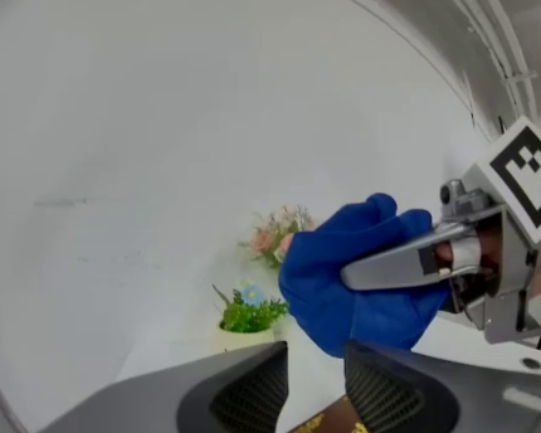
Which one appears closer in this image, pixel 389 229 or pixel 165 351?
pixel 389 229

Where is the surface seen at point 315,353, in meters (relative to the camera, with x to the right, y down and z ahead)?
(0.086, 0.292, 0.333)

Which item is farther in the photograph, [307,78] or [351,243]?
[307,78]

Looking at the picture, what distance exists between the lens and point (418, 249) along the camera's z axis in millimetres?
94

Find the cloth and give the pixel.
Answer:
[320, 288]

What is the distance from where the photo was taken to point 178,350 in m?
0.324

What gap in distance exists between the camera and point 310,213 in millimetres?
477

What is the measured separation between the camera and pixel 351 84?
0.564 metres

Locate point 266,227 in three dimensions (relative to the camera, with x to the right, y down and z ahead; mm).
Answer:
(-8, 17, 316)

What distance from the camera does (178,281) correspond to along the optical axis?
1.222 feet

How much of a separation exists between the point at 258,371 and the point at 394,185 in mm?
711

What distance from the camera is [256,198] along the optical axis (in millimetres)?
440

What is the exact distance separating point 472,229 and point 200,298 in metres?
0.441

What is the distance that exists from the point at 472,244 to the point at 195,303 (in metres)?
0.447

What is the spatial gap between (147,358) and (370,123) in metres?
0.870

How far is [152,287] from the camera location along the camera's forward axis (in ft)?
1.175

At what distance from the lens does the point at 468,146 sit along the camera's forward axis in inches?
35.70

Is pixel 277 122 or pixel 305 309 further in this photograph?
pixel 277 122
